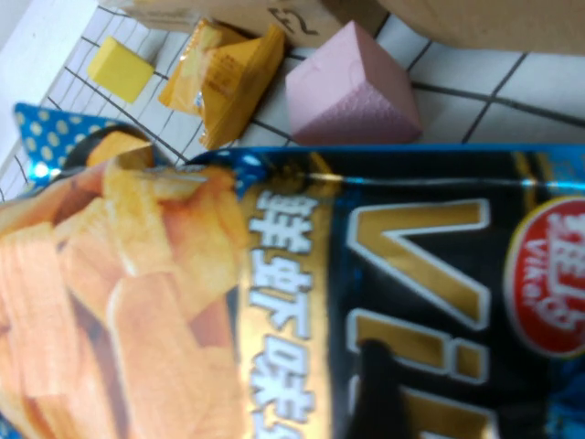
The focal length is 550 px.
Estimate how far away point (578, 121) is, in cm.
16.6
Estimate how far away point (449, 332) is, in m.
0.11
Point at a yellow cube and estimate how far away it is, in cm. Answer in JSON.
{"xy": [116, 68], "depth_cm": 43.5}
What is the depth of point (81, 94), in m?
0.53
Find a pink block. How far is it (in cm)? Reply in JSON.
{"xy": [350, 95], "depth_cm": 19.0}
